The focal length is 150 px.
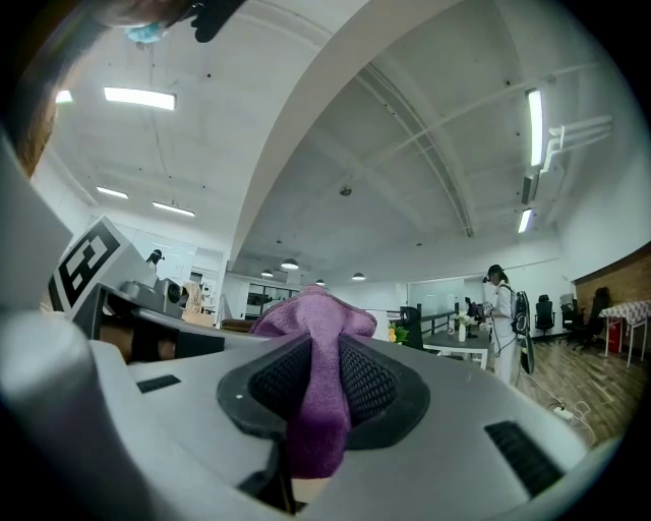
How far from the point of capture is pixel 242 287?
686.2 centimetres

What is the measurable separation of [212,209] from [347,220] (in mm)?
4531

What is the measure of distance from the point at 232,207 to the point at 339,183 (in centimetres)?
347.4

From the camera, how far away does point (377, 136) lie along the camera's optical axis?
201.2 cm

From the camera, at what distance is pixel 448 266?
463.0 centimetres

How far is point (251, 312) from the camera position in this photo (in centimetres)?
681.7

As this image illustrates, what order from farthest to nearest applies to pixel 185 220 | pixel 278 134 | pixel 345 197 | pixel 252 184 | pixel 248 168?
pixel 185 220 > pixel 345 197 > pixel 248 168 > pixel 252 184 > pixel 278 134

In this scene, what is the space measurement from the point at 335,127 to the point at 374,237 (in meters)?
4.148

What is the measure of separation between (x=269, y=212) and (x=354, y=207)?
8.356ft

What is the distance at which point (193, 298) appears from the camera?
7.543ft

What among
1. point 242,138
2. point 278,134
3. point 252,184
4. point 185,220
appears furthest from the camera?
point 185,220

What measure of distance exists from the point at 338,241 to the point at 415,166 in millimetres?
4015

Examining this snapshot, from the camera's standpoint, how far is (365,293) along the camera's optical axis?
7.018 metres

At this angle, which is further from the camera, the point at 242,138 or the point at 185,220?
the point at 185,220

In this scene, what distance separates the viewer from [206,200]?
3.976 m

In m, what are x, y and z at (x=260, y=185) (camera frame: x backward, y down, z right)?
(-1.363, -0.726, -0.614)

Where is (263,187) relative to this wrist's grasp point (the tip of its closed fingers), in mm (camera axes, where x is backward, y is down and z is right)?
(-1292, -772, -587)

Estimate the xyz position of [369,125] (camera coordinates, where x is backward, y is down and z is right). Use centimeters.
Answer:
(-184.7, -204.6, 70.9)

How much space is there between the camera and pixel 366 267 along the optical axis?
710.4cm

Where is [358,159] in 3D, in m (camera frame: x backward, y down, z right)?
(-2.506, -1.857, 0.652)

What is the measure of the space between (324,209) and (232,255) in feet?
9.918

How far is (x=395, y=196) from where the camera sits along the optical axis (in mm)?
3347

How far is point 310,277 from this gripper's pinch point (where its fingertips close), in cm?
813.2

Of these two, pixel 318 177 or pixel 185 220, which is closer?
pixel 318 177

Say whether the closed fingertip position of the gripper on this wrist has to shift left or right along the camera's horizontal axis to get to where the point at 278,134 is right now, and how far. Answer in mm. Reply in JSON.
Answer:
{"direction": "left", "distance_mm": 299}

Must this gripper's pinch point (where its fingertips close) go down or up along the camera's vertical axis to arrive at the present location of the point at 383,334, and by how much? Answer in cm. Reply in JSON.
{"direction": "down", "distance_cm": 31.2}

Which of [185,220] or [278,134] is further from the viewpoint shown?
[185,220]
